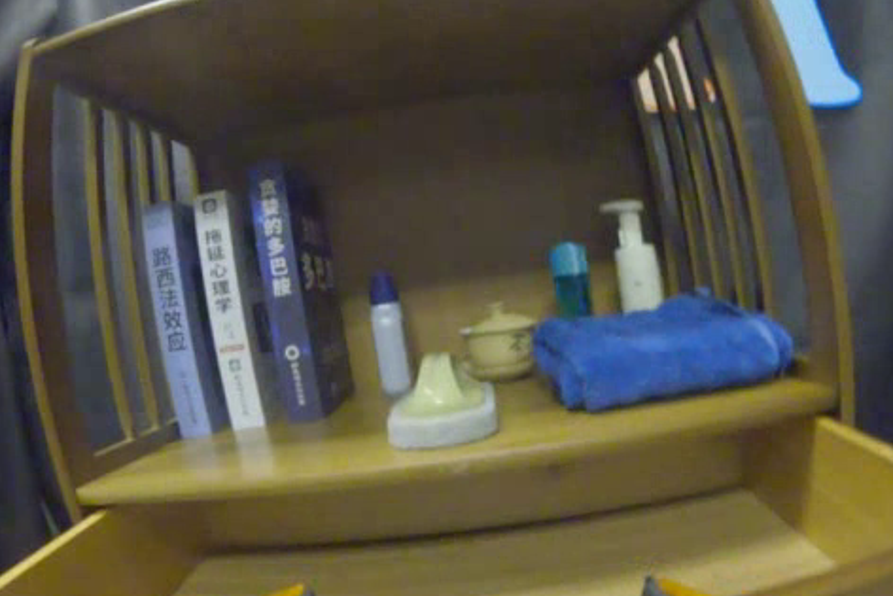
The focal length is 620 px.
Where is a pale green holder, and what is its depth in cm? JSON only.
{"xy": [443, 407], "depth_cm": 39.6}
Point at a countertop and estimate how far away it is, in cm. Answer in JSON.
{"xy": [318, 460], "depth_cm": 39.4}
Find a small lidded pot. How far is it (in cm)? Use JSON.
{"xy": [500, 341], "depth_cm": 59.8}
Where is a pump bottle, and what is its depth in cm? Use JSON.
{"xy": [632, 254], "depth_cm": 61.4}
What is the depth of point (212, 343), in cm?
54.8
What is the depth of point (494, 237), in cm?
69.6
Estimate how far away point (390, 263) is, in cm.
69.4
